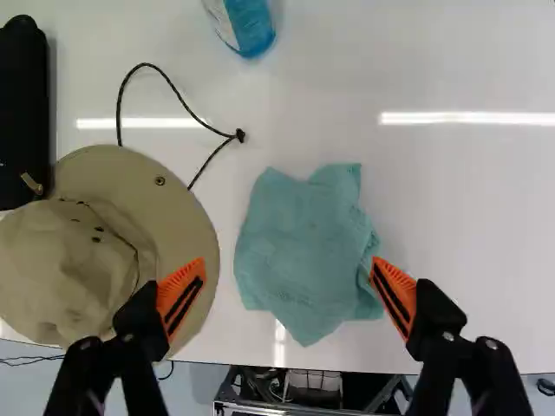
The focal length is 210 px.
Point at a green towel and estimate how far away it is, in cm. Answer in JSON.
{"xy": [303, 252], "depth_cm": 23.7}
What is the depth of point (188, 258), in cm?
27.2
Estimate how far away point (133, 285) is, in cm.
24.6
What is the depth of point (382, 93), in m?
0.26
